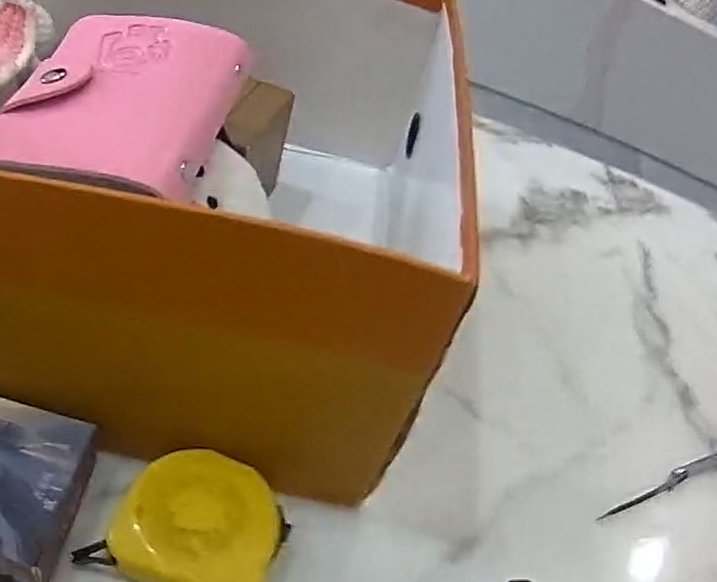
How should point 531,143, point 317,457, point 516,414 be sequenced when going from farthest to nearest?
point 531,143
point 516,414
point 317,457

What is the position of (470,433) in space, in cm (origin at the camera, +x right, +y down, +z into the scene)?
(4.6, 5.6, 29.7)

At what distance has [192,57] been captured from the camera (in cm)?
25.8

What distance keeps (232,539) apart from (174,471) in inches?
1.16

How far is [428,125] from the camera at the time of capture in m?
0.312

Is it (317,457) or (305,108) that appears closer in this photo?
(317,457)

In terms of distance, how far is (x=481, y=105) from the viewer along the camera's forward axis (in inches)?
53.97

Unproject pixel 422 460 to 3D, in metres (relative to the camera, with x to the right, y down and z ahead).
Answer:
(0.025, 0.064, 0.282)

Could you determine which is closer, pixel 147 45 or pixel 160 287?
pixel 160 287

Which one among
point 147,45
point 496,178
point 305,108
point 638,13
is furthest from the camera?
point 638,13

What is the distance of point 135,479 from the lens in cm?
24.3

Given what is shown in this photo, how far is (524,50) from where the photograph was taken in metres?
1.348

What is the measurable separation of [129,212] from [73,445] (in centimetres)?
9.0

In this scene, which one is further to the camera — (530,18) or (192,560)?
(530,18)

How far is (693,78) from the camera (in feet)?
4.271

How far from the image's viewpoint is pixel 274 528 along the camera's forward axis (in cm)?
22.5

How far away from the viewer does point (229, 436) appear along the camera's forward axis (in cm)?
23.3

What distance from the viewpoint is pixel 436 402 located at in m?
0.304

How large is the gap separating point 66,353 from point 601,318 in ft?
0.876

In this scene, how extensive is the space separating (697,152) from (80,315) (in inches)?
56.98

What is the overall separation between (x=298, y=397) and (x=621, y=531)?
0.156 m

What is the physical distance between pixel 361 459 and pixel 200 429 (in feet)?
0.173

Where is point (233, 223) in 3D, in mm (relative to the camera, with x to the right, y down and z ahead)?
(-29, -16, 176)
